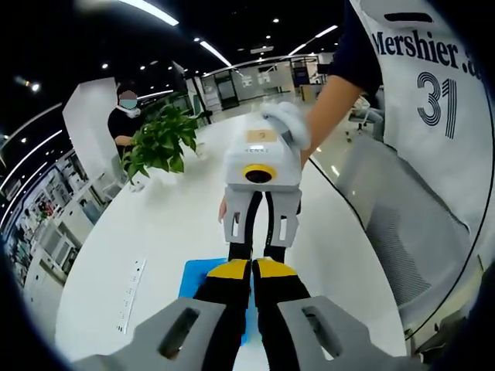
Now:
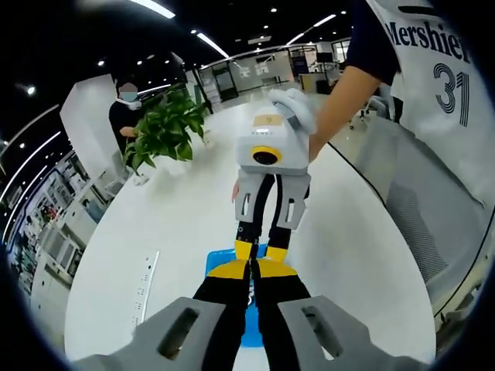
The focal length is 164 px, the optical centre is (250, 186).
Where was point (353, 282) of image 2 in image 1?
hidden
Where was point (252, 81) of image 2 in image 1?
[254, 90]
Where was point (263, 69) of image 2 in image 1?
[265, 79]
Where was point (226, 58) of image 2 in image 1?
[228, 66]
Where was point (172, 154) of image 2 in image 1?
[165, 167]
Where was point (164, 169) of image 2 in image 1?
[157, 179]
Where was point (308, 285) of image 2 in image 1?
hidden
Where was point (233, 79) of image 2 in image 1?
[234, 88]
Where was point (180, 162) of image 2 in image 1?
[172, 174]
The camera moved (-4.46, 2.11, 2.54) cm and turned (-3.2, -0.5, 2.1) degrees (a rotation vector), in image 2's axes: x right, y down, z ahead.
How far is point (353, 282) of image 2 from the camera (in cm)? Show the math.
In image 1: hidden, so can't triangulate
Depth by eye: about 19.6 cm
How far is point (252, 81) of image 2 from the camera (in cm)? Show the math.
In image 1: (254, 90)
Lens distortion: too large to triangulate
Depth by eye: about 520.1 cm
